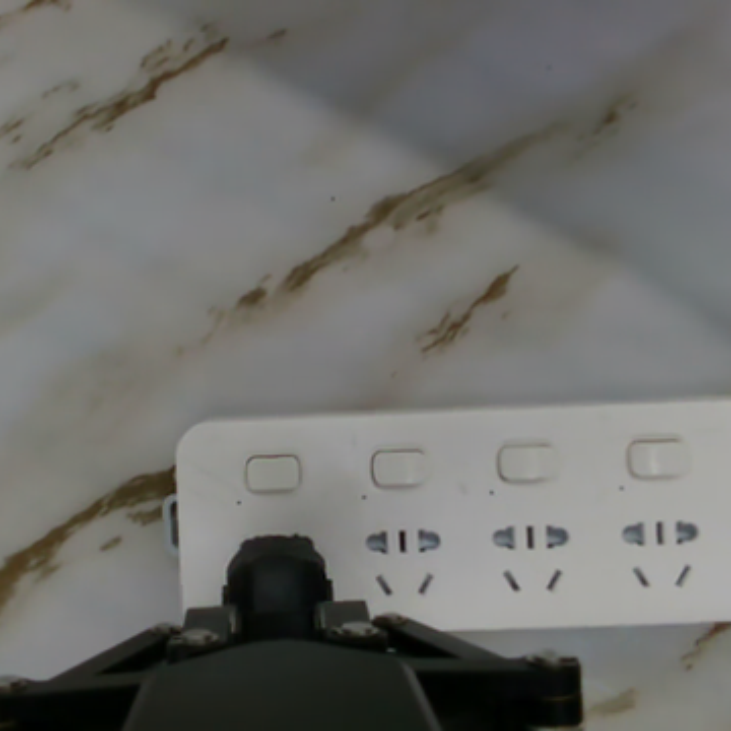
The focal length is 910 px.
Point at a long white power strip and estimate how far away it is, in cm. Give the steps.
Pixel: (555, 516)
Opposite edges: (488, 408), (496, 627)
Size in the image = √((496 − 488)² + (627 − 408)²) = 219 px
Real size ≈ 6.0 cm
Distance from the camera = focal length × real size ÷ size in the image = 910 × 6.0 ÷ 219 = 24.9 cm
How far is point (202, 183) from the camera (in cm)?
33.1
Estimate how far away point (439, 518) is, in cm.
25.5
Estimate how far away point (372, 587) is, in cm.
25.4
